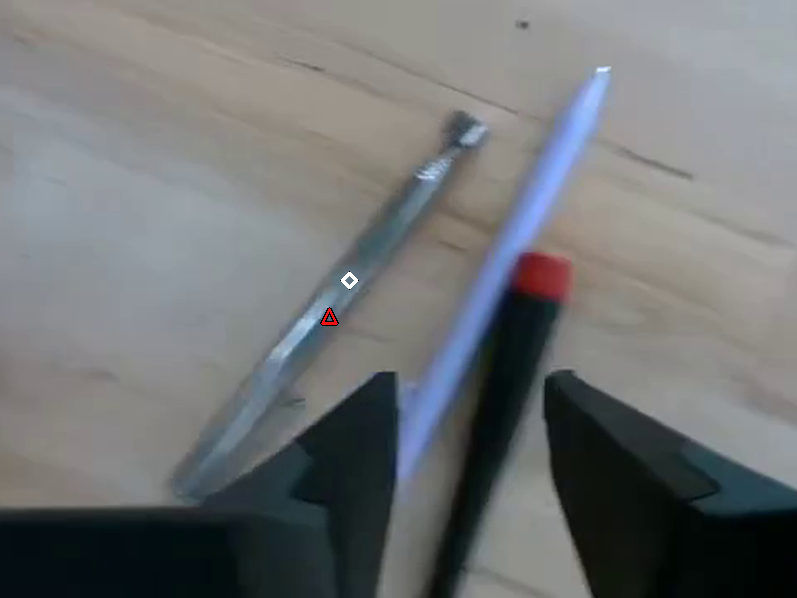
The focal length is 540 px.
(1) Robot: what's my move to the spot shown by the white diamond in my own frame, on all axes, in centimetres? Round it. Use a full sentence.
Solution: The end effector reaches the spot shown by the white diamond with its fingertips after moving 3 cm to the left, 1 cm up and 4 cm forward.
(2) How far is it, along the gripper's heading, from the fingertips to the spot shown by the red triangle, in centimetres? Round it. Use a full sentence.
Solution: Ignoring sideways offset, the spot shown by the red triangle is ahead of the fingertips along the gripper's pointing direction by 4 cm.
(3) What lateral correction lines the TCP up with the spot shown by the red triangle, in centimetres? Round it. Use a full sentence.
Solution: The TCP must translate sideways to align with the spot shown by the red triangle, by 4 cm to the left.
